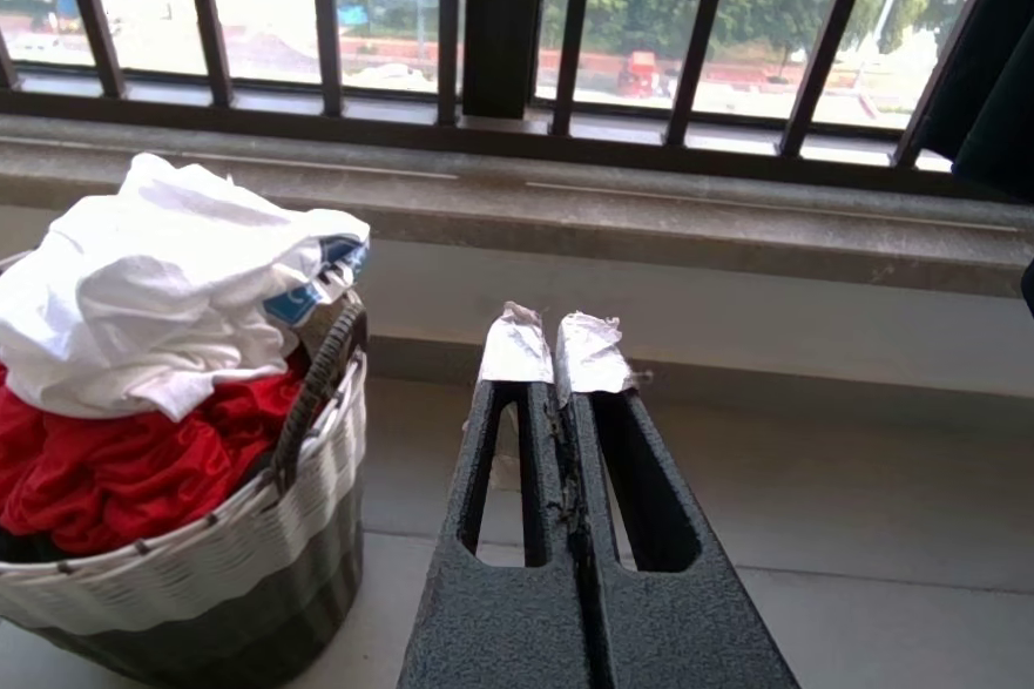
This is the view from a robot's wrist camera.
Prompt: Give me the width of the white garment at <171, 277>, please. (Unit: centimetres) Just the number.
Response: 19.8

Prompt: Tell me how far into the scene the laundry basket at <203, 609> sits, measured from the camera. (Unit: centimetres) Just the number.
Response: 56.6

